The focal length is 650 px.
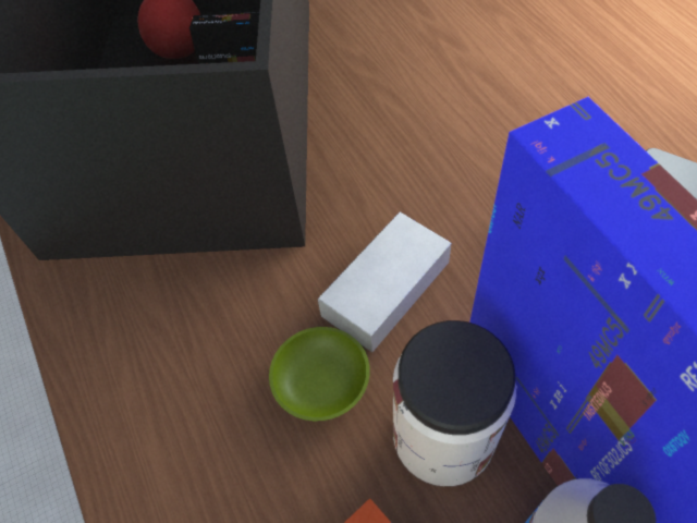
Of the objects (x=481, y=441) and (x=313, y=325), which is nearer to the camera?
(x=481, y=441)

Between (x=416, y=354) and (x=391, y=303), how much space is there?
0.14 m

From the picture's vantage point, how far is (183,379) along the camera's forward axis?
56.9 centimetres

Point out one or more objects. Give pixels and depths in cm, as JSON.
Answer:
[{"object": "jar", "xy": [451, 401], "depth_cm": 40.4}, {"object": "block", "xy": [384, 281], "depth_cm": 57.1}, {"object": "bowl", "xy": [319, 374], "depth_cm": 55.9}]

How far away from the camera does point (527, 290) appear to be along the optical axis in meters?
0.40

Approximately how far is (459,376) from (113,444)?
0.30 metres

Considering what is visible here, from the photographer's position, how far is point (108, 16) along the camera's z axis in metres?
0.83

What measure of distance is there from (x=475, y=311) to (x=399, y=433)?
111 millimetres

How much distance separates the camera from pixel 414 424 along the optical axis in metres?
0.42

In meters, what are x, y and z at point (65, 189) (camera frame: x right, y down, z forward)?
(-0.237, -0.061, 0.557)

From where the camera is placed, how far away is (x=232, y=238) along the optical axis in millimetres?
622

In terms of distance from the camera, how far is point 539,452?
0.50 metres

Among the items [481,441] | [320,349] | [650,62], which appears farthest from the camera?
[650,62]

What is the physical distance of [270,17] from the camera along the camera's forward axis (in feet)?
1.59

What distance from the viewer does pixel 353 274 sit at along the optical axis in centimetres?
57.7

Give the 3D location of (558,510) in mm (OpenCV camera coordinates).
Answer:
(116, 137, 351)

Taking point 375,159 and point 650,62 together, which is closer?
point 375,159

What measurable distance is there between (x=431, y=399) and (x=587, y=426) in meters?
0.10
